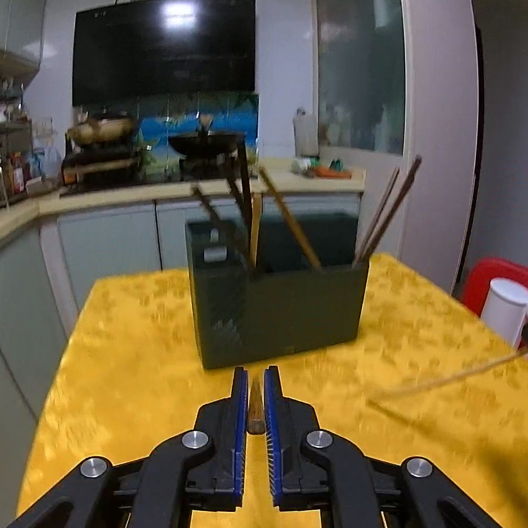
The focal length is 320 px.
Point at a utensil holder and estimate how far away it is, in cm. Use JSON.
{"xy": [288, 309], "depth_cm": 36.3}
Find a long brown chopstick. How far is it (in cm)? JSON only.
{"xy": [293, 226], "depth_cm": 30.4}
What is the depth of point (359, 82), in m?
0.99
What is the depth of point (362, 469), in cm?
6.4
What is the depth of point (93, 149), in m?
1.05
